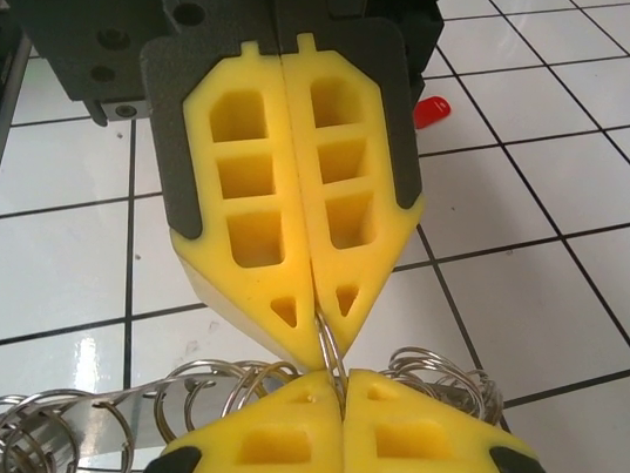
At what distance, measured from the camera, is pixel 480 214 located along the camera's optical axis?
13.42 inches

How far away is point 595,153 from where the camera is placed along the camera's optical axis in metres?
0.381

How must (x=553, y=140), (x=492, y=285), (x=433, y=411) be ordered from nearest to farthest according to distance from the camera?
(x=433, y=411) → (x=492, y=285) → (x=553, y=140)

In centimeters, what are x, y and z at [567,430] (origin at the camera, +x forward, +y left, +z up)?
(25.1, -14.0, -10.7)

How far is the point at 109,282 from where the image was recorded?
0.303 m

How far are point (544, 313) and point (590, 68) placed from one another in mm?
304

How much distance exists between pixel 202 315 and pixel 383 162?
0.727ft

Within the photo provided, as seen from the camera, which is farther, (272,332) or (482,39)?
(482,39)

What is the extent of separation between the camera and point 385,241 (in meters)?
0.094

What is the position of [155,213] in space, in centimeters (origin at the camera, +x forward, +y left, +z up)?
(33.7, 11.4, 1.7)

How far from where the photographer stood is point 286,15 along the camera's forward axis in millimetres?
93

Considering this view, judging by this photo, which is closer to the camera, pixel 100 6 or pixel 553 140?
pixel 100 6

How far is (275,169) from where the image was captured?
90mm

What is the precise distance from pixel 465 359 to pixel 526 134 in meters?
0.223

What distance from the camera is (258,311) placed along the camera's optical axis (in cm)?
8.9

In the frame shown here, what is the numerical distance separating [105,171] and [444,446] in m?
0.353

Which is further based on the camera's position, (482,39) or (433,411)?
(482,39)

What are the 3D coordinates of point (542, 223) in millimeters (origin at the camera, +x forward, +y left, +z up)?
(336, -169, 10)

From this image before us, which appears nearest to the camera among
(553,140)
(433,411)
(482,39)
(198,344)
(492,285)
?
(433,411)

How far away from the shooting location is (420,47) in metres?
0.134

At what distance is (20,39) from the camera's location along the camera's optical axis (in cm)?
46.6

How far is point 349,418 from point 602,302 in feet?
0.959

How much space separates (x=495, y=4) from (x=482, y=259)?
371 millimetres
